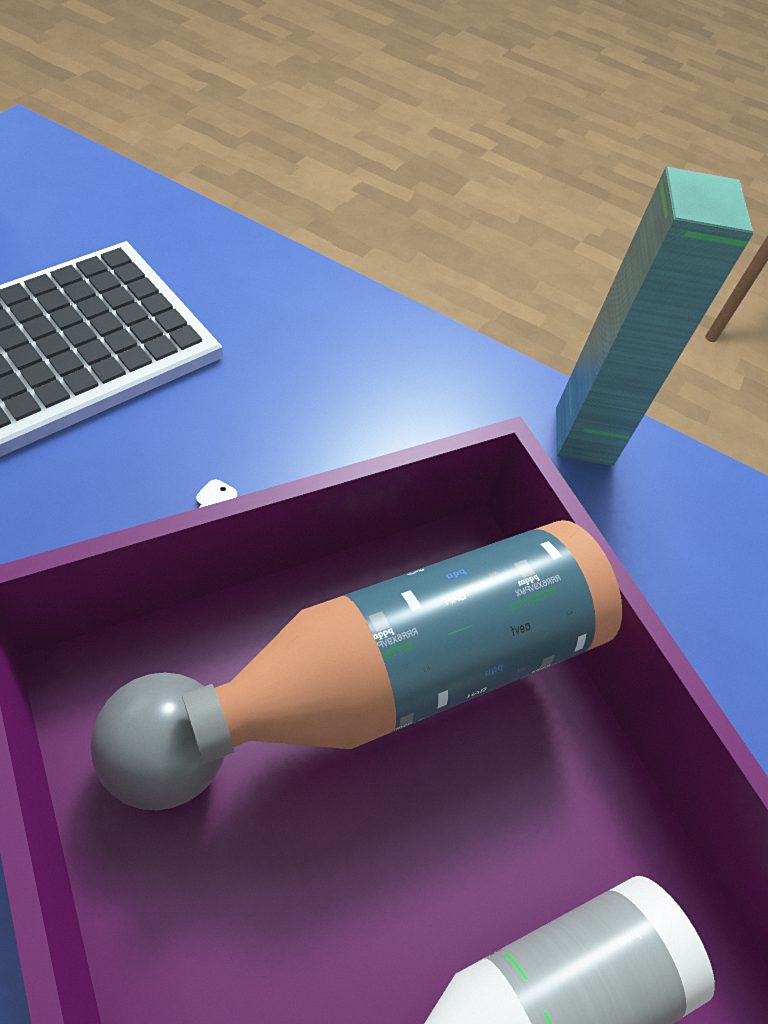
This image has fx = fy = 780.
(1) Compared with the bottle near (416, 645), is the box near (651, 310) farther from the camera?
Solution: yes
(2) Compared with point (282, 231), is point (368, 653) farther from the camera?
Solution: no
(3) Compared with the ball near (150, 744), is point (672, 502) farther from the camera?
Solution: yes
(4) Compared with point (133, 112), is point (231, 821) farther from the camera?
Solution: no
